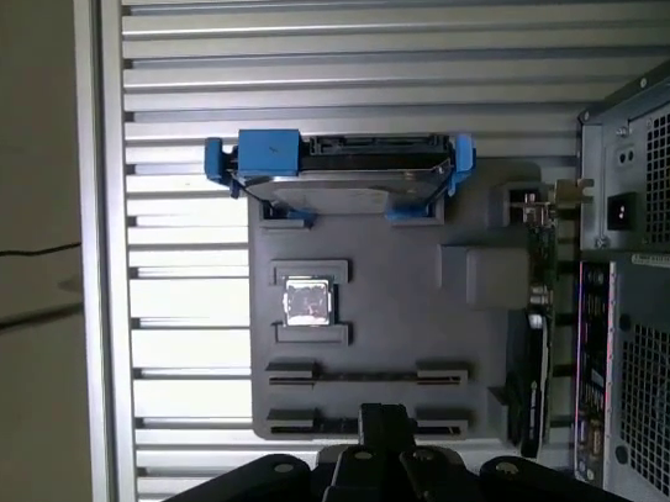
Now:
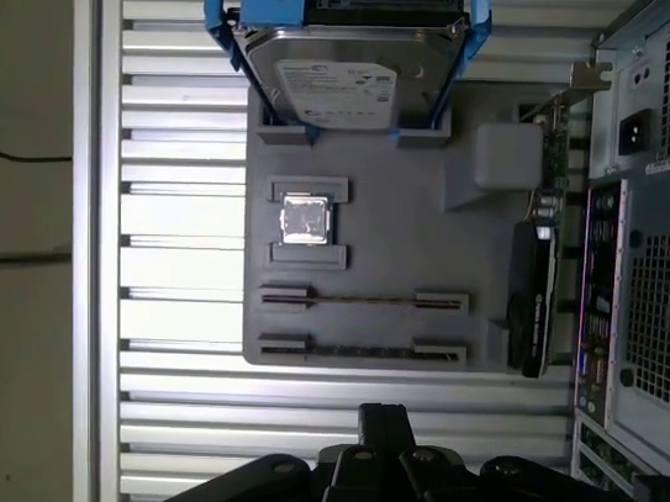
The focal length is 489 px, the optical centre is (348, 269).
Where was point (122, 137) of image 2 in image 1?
[128, 225]
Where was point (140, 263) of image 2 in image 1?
[150, 344]
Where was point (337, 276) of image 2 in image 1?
[340, 353]
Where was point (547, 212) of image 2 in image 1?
[538, 300]
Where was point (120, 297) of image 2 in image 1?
[133, 378]
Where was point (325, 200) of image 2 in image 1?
[325, 283]
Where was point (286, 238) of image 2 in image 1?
[290, 321]
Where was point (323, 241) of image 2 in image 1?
[326, 321]
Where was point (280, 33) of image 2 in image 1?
[277, 178]
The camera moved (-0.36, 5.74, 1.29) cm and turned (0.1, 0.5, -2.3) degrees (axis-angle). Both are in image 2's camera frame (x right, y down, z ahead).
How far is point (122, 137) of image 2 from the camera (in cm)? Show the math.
Match in image 1: (128, 225)
Lens distortion: small
With the camera's turn undone = (128, 225) rotated by (-0.1, -0.5, 2.3) degrees = (125, 217)
Disparity in y = 217 − 137 = 80 px
Pixels from centre = 217 − 269 = -52 px
Depth = (focal length × move down − pixels from centre × move ahead) ÷ disparity = (489 × 5.74 − (-52) × 1.29) ÷ 80 = (2806.86 − (-67.08)) ÷ 80 = 2873.94 ÷ 80 = 35.9 cm
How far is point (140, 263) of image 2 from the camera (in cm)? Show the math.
Match in image 1: (150, 344)
Lens distortion: small
With the camera's turn undone = (150, 344) rotated by (-0.1, -0.5, 2.3) degrees = (142, 337)
Disparity in y = 337 − 263 = 74 px
Pixels from centre = 337 − 269 = 68 px
Depth = (focal length × move down − pixels from centre × move ahead) ÷ disparity = (489 × 5.74 − 68 × 1.29) ÷ 74 = (2806.86 − 87.72) ÷ 74 = 2719.14 ÷ 74 = 36.7 cm
